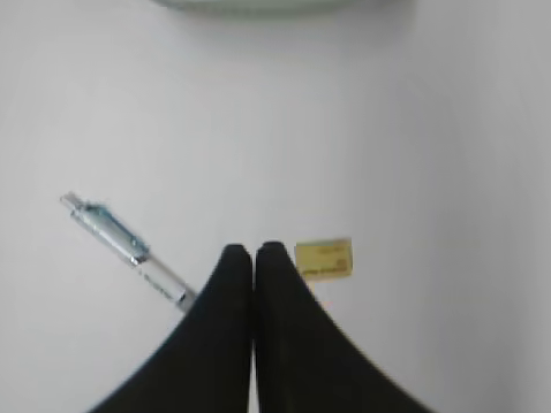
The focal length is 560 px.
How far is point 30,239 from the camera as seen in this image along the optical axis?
1.102ft

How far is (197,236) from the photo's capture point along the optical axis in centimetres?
34.4

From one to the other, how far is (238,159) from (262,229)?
1.79 inches

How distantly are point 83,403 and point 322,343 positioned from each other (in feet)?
1.027

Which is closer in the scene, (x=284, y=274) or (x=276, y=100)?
(x=284, y=274)

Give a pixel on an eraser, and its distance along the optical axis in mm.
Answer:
[324,258], 340 mm

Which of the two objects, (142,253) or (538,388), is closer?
(142,253)

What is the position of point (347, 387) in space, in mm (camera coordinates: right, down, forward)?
(9, 22, 72)

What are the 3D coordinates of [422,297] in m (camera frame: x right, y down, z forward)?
(0.091, 0.056, 0.360)

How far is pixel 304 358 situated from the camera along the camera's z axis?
3.10 inches

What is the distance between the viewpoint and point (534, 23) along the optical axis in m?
0.342

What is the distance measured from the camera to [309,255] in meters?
0.340

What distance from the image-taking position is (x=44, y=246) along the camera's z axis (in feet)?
1.106

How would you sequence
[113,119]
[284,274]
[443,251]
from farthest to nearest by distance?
[443,251], [113,119], [284,274]

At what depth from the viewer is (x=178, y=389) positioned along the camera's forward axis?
71 mm

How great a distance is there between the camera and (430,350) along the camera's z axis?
1.197 ft

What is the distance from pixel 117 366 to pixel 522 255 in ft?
0.851

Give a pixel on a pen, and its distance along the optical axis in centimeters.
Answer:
(127, 249), 33.4 centimeters

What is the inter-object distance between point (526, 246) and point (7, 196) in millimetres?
317
